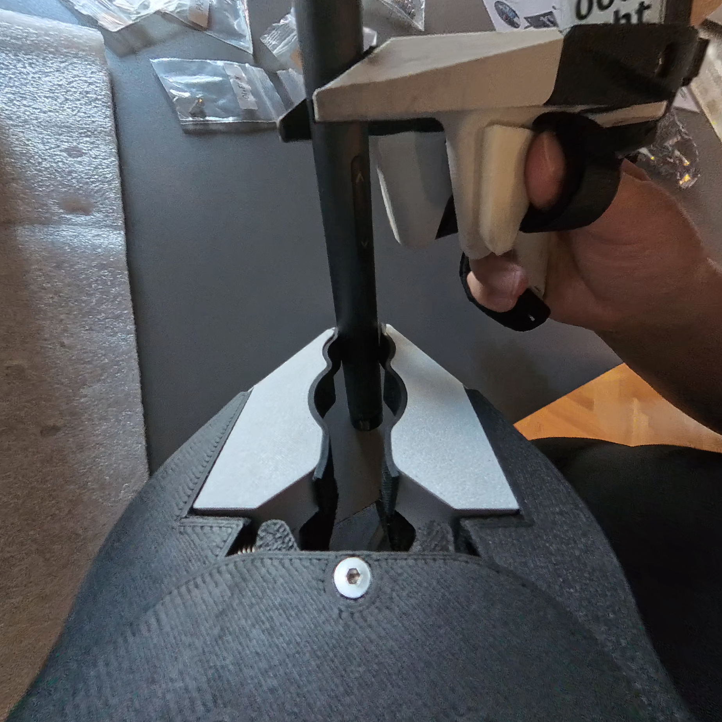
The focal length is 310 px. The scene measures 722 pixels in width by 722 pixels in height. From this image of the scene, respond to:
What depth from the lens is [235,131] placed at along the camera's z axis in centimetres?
17.8

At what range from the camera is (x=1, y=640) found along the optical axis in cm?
9.9

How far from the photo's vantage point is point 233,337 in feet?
0.493

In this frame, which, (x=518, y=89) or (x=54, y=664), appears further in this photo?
(x=518, y=89)

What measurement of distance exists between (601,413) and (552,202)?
7.018ft

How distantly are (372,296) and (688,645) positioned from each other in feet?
0.591

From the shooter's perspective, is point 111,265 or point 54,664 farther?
point 111,265

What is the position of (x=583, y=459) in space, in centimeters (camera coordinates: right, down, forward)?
(12.4, 5.5, 17.4)

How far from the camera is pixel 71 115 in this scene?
14.4cm

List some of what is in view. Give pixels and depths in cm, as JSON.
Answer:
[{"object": "black screwdriver", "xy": [344, 210], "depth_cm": 9.3}, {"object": "grey mat", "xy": [215, 235], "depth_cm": 15.9}]

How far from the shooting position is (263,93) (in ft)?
0.622

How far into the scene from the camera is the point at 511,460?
7.4 centimetres

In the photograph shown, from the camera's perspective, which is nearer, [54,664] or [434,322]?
[54,664]

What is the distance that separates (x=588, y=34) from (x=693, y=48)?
4.2 cm

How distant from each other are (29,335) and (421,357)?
147 millimetres

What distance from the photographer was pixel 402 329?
187 mm

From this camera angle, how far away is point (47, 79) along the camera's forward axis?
0.144 m

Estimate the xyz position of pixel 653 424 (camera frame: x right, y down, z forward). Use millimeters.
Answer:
(1785, 391, 1911)
